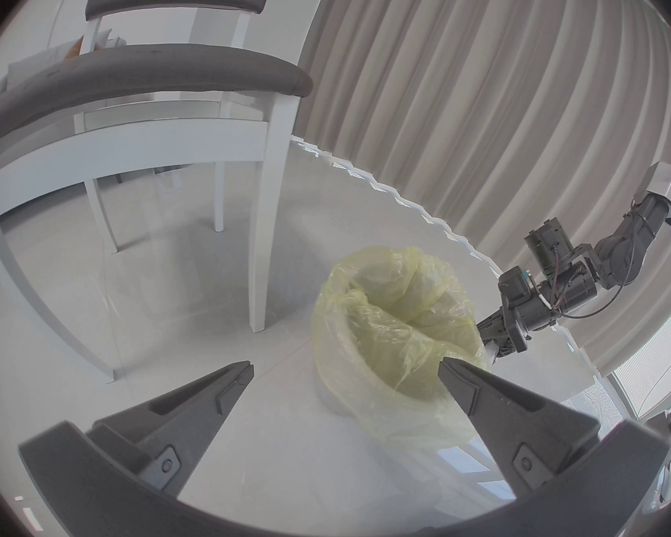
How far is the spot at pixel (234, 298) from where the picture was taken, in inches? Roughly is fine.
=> 18 in.
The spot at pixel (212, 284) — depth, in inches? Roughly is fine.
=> Somewhere near 18 in.
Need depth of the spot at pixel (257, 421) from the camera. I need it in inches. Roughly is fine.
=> Depth: 12 in.
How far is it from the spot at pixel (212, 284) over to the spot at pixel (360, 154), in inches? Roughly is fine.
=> About 54 in apart.
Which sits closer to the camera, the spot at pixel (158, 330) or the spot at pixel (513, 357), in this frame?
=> The spot at pixel (158, 330), it seems.
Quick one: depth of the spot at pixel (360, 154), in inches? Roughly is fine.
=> The spot at pixel (360, 154) sits about 55 in away.
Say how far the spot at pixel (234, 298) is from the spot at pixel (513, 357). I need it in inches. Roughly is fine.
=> My estimate is 37 in.
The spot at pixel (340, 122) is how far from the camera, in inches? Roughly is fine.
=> Roughly 55 in.
